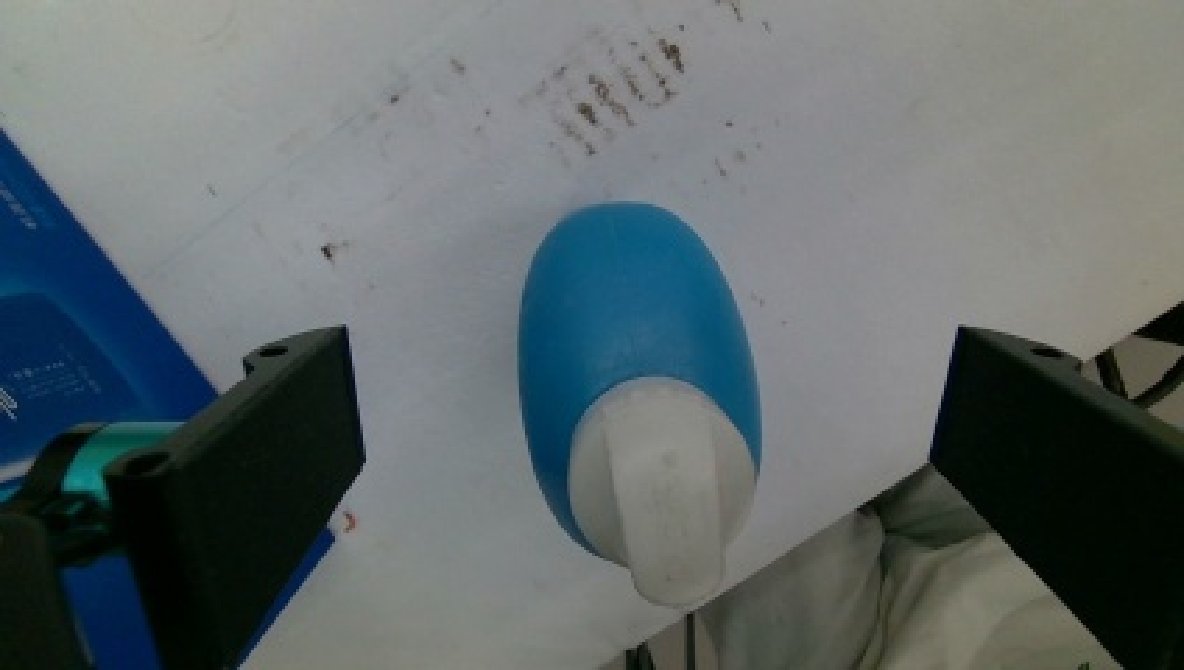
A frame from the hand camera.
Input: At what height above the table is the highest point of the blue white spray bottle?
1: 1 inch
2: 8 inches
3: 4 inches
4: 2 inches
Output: 2
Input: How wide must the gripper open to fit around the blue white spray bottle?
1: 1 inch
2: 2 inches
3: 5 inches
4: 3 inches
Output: 2
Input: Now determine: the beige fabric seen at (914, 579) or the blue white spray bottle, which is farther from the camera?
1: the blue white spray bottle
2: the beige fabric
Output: 2
